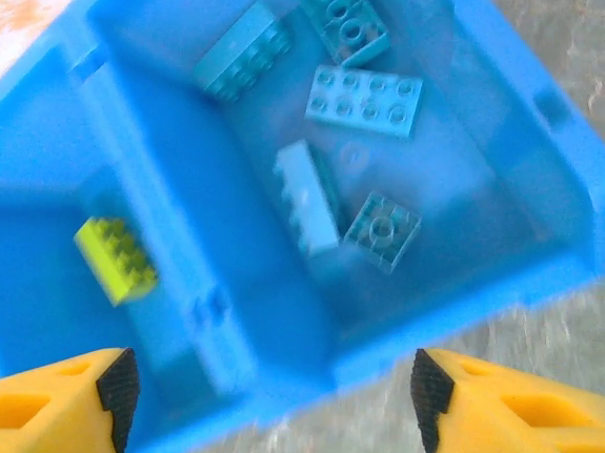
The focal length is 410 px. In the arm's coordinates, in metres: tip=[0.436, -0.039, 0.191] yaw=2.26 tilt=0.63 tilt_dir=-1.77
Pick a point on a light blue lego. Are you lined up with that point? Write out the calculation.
Light blue lego: pixel (348, 98)
Where the gripper would land, going straight down: (391, 274)
Error right in the image ≈ -0.021 m
Error up in the image ≈ 0.107 m
Image right, in the arm's axes = (cos(yaw), sin(yaw)) = (cos(2.26), sin(2.26)) = (-0.636, 0.772)
Image up, in the arm's axes = (-sin(yaw), cos(yaw)) = (-0.772, -0.636)
Move = error right · image right + error up · image up = -0.021 · (-0.636, 0.772) + 0.107 · (-0.772, -0.636) = (-0.069, -0.084) m
Goal = tip + move = (0.436, -0.039) + (-0.069, -0.084) = (0.367, -0.123) m
Length of the move = √((-0.069)² + (-0.084)²) = 0.109 m
Lined up (within 0.02 m)? 0.109 ≥ 0.02, so no
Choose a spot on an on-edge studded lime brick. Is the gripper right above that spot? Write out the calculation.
On-edge studded lime brick: pixel (119, 264)
Where the gripper would land, going straight down: (391, 274)
Error right in the image ≈ -0.186 m
Error up in the image ≈ 0.001 m
Image right, in the arm's axes = (cos(yaw), sin(yaw)) = (cos(2.26), sin(2.26)) = (-0.636, 0.772)
Image up, in the arm's axes = (-sin(yaw), cos(yaw)) = (-0.772, -0.636)
Move = error right · image right + error up · image up = -0.186 · (-0.636, 0.772) + 0.001 · (-0.772, -0.636) = (0.118, -0.144) m
Goal = tip + move = (0.436, -0.039) + (0.118, -0.144) = (0.554, -0.183) m
Length of the move = √(0.118² + (-0.144)²) = 0.186 m
Lined up (within 0.02 m)? 0.186 ≥ 0.02, so no
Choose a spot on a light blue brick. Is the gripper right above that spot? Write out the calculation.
Light blue brick: pixel (350, 29)
Where the gripper would land, going straight down: (391, 274)
Error right in the image ≈ -0.020 m
Error up in the image ≈ 0.149 m
Image right, in the arm's axes = (cos(yaw), sin(yaw)) = (cos(2.26), sin(2.26)) = (-0.636, 0.772)
Image up, in the arm's axes = (-sin(yaw), cos(yaw)) = (-0.772, -0.636)
Move = error right · image right + error up · image up = -0.020 · (-0.636, 0.772) + 0.149 · (-0.772, -0.636) = (-0.102, -0.110) m
Goal = tip + move = (0.436, -0.039) + (-0.102, -0.110) = (0.334, -0.149) m
Length of the move = √((-0.102)² + (-0.110)²) = 0.150 m
Lined up (within 0.02 m)? 0.150 ≥ 0.02, so no
